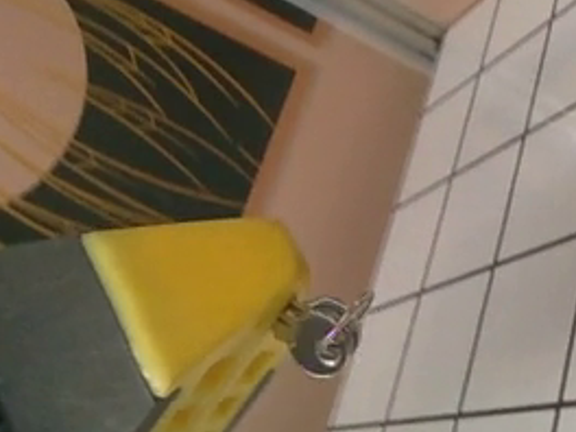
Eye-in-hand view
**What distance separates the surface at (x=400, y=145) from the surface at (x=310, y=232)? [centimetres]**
12.0

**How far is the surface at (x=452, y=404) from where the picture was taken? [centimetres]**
52.0

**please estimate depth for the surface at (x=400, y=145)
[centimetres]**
82.5

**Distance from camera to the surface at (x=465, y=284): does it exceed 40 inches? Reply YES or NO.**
NO

